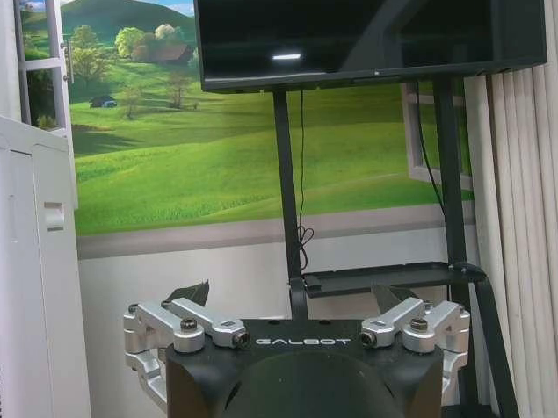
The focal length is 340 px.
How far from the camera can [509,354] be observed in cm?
103.6

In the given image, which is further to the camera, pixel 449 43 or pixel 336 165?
pixel 336 165

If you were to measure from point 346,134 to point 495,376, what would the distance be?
2.693 ft

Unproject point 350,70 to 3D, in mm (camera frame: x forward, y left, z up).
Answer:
(934, -193, 376)

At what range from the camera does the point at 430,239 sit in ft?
3.868

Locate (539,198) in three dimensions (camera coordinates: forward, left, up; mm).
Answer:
(1041, -787, 33)

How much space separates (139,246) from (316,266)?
61.7 cm

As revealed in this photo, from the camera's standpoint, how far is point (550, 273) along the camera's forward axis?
40.85 inches

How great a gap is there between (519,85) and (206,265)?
114.1cm

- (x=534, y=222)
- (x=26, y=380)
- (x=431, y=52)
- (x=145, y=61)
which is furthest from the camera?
(x=145, y=61)

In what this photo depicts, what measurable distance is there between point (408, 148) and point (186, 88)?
78.8 cm

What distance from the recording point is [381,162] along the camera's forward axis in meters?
1.177

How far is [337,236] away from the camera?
117.9cm

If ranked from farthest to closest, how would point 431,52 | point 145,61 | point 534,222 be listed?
1. point 145,61
2. point 534,222
3. point 431,52

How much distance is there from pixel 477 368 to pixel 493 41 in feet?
3.251

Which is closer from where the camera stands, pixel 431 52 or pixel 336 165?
pixel 431 52

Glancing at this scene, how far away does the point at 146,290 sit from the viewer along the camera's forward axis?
1182mm

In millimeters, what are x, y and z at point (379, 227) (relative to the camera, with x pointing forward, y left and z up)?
(1178, -341, -62)

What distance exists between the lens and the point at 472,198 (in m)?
1.170

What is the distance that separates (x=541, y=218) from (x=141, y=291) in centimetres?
130.7

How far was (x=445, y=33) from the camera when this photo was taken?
0.942m

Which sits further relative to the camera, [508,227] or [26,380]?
[508,227]

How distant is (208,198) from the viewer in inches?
46.46
